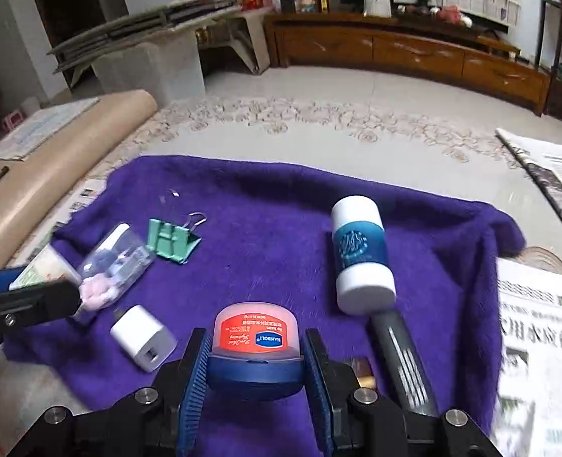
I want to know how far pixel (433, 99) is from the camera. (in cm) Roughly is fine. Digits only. 142
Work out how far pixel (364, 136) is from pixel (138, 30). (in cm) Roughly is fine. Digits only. 119
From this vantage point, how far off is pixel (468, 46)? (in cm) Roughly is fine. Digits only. 136
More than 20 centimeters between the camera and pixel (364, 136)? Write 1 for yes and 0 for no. 1
